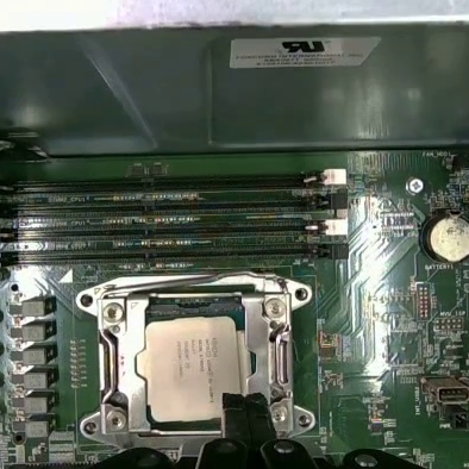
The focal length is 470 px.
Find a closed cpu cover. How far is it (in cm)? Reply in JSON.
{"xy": [268, 346], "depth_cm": 20.1}
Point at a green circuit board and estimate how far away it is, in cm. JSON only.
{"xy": [386, 294], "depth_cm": 20.9}
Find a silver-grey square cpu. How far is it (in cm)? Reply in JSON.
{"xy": [201, 354], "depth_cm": 19.9}
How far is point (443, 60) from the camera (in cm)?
10.5
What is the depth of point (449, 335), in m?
0.209
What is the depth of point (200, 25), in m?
0.060
